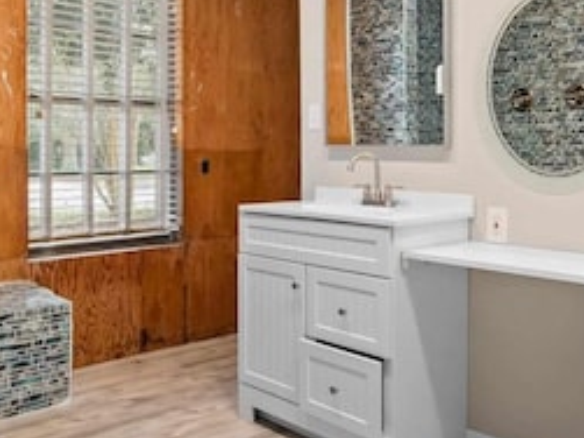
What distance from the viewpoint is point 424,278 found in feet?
8.59

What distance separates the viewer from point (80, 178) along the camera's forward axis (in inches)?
147

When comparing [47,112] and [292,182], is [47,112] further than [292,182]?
No

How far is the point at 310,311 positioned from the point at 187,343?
1.64 metres

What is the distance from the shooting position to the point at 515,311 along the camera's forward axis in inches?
107

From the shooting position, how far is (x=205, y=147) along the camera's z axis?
424cm

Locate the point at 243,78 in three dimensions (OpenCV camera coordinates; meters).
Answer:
(-0.31, -0.87, 4.39)

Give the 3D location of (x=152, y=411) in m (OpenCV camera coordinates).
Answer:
(-0.61, 0.82, 3.14)

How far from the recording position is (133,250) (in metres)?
3.93

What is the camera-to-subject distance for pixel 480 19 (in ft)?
9.02

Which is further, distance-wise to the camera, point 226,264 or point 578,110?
point 226,264

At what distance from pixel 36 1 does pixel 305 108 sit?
1457 mm

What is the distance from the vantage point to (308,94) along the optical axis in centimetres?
335

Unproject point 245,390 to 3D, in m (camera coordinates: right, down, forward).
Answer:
(-0.21, 0.70, 3.06)

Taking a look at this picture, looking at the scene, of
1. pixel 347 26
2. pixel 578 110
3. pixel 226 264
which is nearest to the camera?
pixel 578 110

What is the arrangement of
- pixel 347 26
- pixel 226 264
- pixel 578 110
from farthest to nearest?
pixel 226 264 → pixel 347 26 → pixel 578 110

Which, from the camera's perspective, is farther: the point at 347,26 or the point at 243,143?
the point at 243,143

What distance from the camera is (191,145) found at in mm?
4161

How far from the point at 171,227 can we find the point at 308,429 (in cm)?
172

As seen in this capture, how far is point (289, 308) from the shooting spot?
9.37 feet

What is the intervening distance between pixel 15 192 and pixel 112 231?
0.63 m

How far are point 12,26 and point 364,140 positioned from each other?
1764mm

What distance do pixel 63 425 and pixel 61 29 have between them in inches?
76.0
